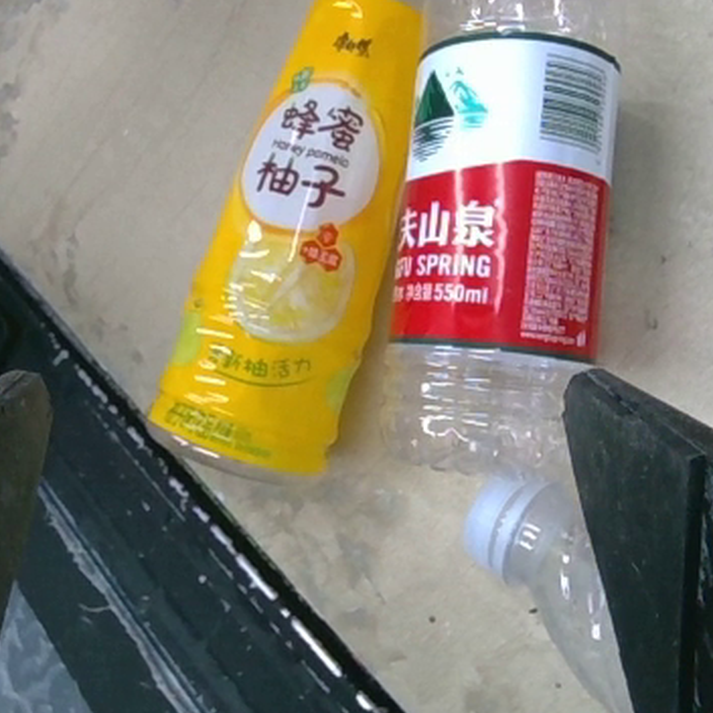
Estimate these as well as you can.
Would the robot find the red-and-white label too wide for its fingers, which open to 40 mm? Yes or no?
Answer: yes
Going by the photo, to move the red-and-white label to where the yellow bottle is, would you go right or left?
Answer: left
